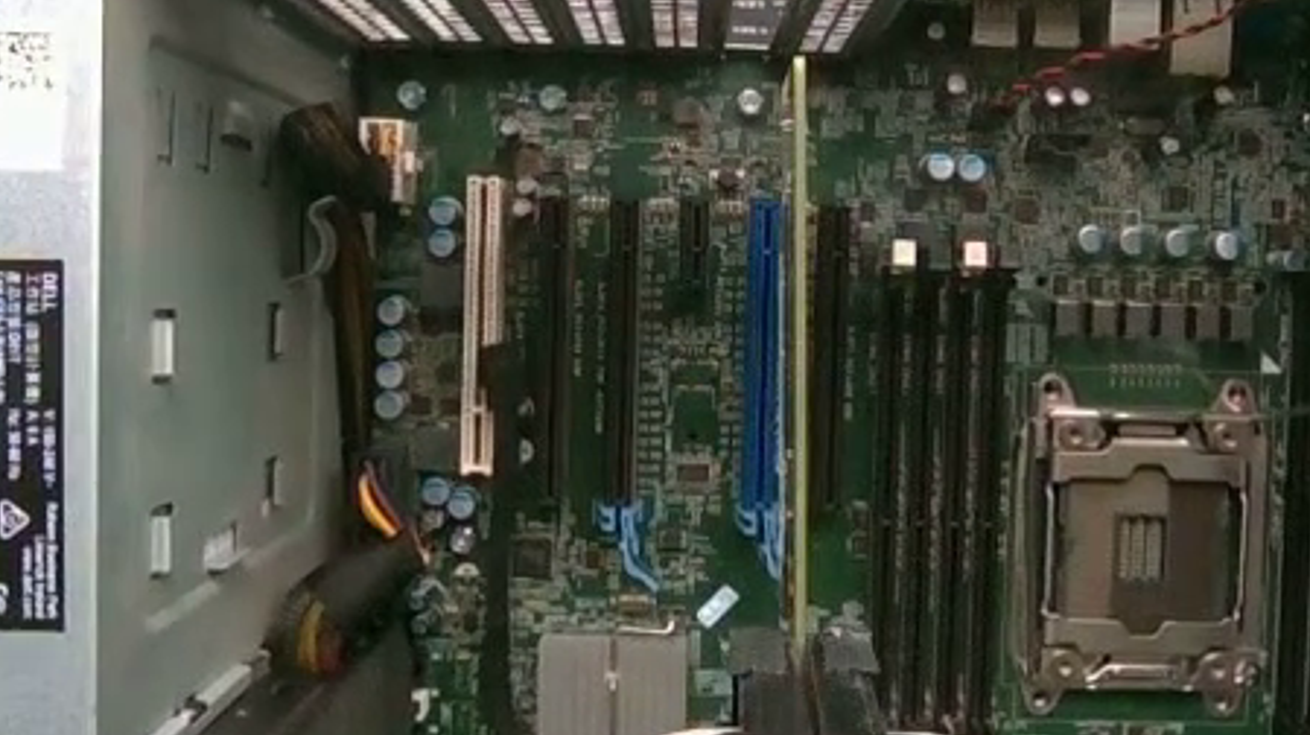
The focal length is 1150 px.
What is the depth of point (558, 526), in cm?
34.2
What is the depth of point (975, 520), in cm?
34.1
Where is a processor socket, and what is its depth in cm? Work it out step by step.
Pixel: (1139, 564)
Edge pixels: (1136, 690), (1145, 413)
Size in pixels = √((1145 - 1136)² + (690 - 413)²) = 277 px
Real size ≈ 8.3 cm
Distance from the camera = focal length · real size / size in pixels = 1150 · 8.3 / 277 = 34.5 cm
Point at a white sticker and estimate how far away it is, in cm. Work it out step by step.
Pixel: (24, 103)
Edge pixels: (24, 27), (24, 170)
Size in pixels = 170 - 27 = 143 px
Real size ≈ 2.4 cm
Distance from the camera = focal length · real size / size in pixels = 1150 · 2.4 / 143 = 19.3 cm
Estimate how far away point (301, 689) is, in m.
0.260
